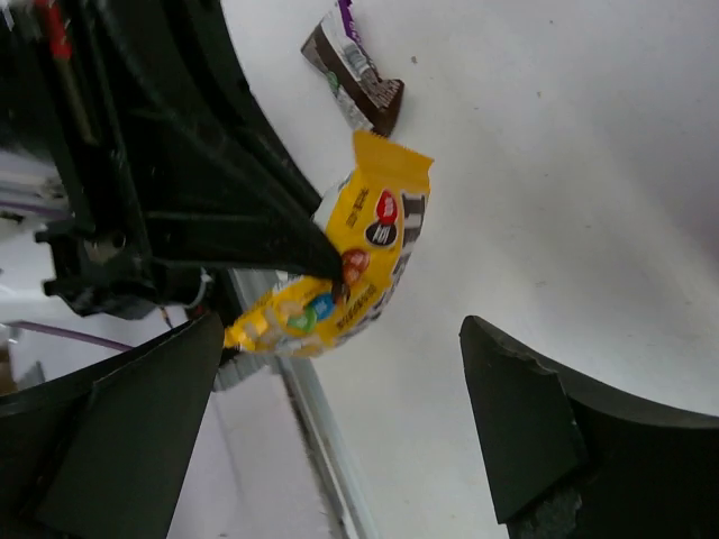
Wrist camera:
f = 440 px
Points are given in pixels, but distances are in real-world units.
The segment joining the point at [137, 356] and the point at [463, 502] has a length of 11.1 inches.
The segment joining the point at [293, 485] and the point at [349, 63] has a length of 14.4 inches.
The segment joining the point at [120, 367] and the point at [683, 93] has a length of 12.0 inches.
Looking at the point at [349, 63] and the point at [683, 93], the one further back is the point at [349, 63].
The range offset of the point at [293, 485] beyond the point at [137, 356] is 11.7 inches.
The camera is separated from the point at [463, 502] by 12.2 inches.
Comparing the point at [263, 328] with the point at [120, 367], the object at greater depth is the point at [263, 328].
